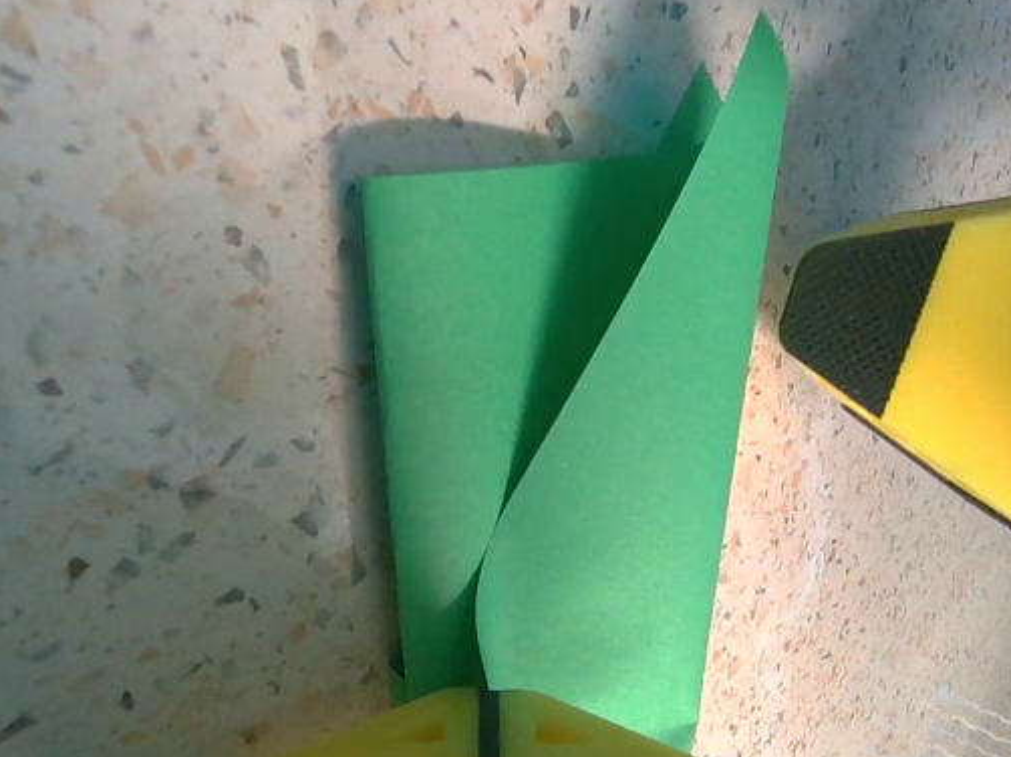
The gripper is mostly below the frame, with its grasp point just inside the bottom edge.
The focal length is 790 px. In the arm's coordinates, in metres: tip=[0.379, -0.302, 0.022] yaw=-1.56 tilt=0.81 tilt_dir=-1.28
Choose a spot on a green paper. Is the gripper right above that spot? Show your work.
Green paper: pixel (566, 309)
Where the gripper would land: (435, 693)
Gap right in the picture ≈ 0.014 m
Gap up in the picture ≈ 0.049 m
Picture right, in the arm's axes = (cos(yaw), sin(yaw)) = (cos(-1.56), sin(-1.56)) = (0.011, -1.000)
Picture up, in the arm's axes = (-sin(yaw), cos(yaw)) = (1.000, 0.011)
Move = gap right × picture right + gap up × picture up = 0.014 × (0.011, -1.000) + 0.049 × (1.000, 0.011) = (0.049, -0.013) m
Target = tip + move = (0.379, -0.302) + (0.049, -0.013) = (0.428, -0.315) m
Distance to move = √(0.049² + (-0.013)²) = 0.051 m
Lined up (within 0.02 m)? 0.051 ≥ 0.02, so no
